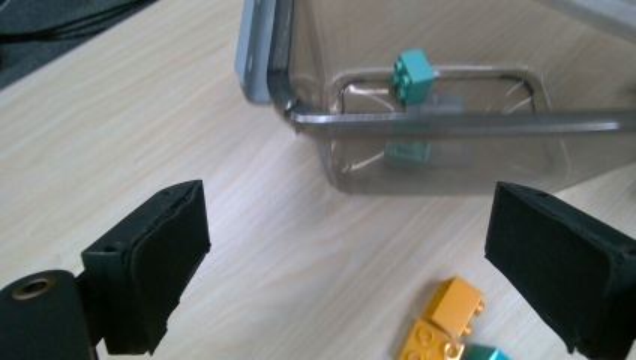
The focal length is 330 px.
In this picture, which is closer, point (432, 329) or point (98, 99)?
point (432, 329)

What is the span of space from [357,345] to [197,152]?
207mm

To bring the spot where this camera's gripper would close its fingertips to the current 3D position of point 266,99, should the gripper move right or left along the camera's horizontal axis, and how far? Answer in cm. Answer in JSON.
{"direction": "left", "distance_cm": 3.8}

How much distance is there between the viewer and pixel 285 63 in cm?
15.9

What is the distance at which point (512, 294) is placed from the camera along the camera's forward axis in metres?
0.226

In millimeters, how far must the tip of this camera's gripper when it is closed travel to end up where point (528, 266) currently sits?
56

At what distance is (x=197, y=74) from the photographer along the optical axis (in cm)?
33.0

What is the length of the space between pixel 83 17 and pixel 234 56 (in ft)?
4.507

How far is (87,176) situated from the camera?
292 mm

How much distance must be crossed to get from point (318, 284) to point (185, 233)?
174 mm

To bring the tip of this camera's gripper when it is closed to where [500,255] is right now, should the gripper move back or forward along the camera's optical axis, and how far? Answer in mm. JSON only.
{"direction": "back", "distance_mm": 23}

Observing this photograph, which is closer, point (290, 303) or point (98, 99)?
point (290, 303)

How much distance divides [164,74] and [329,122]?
0.869 ft

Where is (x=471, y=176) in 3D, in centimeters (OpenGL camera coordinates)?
(10.2, 0.3, -21.6)

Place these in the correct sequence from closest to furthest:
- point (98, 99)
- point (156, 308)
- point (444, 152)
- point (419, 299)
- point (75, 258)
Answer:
point (156, 308) < point (444, 152) < point (419, 299) < point (75, 258) < point (98, 99)

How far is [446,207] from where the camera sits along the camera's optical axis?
0.254 m

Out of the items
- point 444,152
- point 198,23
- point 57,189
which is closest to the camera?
point 444,152

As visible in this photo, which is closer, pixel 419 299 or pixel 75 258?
pixel 419 299

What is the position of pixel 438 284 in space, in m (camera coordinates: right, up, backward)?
(0.087, -0.075, -0.233)

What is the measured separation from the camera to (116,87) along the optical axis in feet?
1.088

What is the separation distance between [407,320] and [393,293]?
0.064 feet

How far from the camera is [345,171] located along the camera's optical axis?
0.217m

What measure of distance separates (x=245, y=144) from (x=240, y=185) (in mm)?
39

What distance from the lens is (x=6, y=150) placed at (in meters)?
0.312

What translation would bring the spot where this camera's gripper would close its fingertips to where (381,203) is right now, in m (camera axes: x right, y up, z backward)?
(0.041, -0.011, -0.146)

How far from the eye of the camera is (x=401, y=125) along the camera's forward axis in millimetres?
140

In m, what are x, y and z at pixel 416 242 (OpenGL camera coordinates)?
(0.074, -0.047, -0.246)
